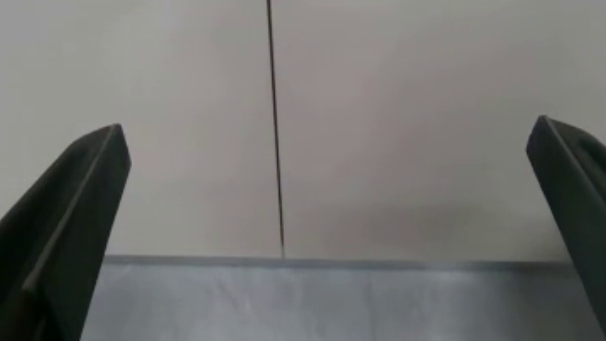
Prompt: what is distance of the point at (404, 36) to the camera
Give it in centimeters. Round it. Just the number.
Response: 45

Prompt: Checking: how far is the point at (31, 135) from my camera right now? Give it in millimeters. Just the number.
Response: 553

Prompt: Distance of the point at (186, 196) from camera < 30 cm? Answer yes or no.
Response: No.

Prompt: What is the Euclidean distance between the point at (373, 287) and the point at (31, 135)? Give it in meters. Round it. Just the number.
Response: 0.53

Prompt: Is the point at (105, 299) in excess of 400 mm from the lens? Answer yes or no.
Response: Yes.

